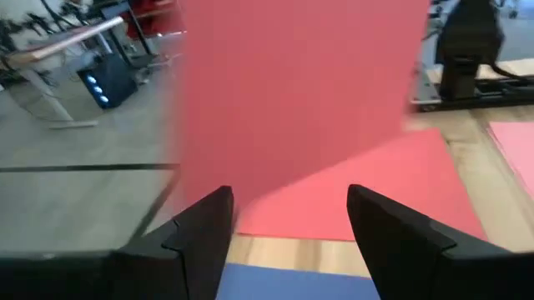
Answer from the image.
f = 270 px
[request] Are my fingertips within 110mm of the blue sheet @ (291, 282)?
[reply] no
